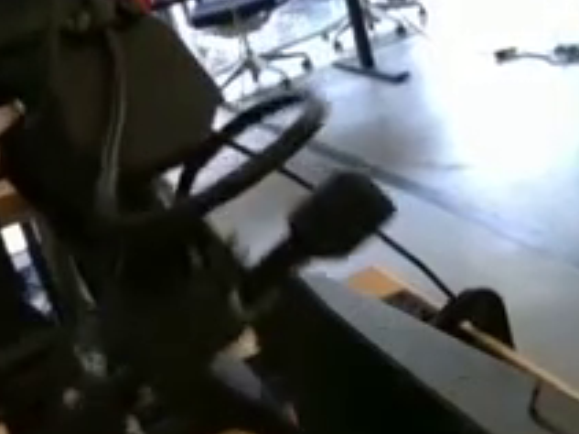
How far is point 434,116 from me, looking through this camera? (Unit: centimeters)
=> 411.5 cm.
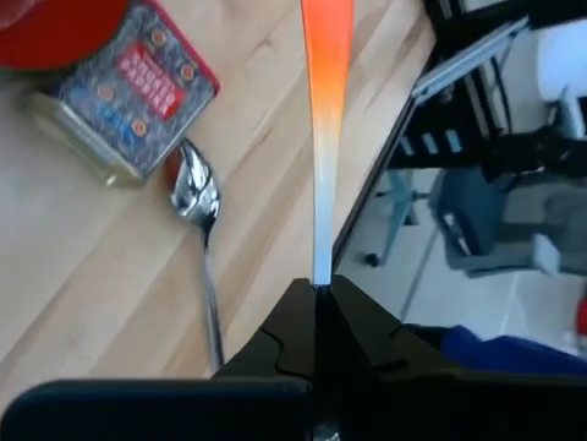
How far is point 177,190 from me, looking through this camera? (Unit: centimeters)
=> 25.8 cm.
